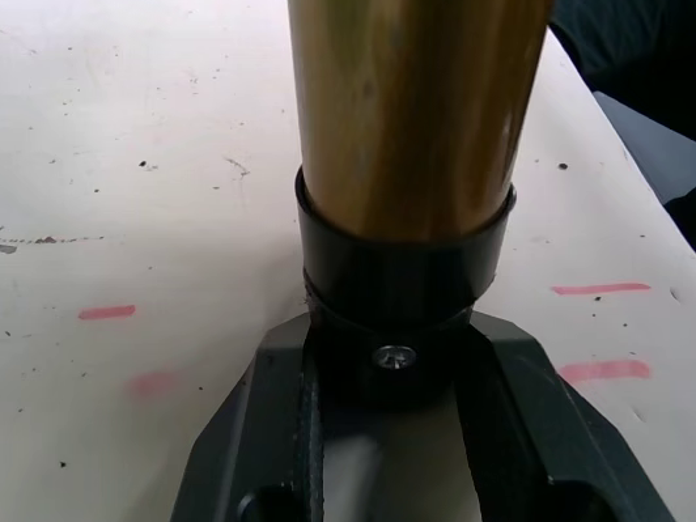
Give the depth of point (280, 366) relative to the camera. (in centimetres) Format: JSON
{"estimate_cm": 7.3}
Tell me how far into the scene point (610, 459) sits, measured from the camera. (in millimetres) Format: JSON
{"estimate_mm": 62}
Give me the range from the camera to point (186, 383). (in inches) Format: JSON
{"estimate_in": 3.5}
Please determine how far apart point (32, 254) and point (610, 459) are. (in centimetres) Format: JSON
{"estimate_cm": 11.1}
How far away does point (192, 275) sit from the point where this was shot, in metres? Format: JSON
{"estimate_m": 0.104}
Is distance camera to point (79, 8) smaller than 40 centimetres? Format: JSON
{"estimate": true}
